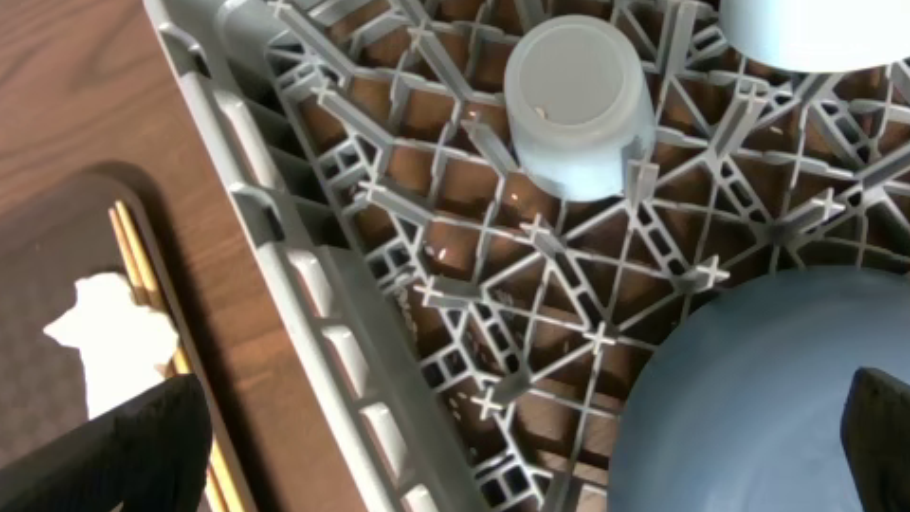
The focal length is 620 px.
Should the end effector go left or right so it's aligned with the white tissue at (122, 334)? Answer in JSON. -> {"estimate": "left"}
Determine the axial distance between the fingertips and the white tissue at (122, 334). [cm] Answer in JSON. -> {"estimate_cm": 22}
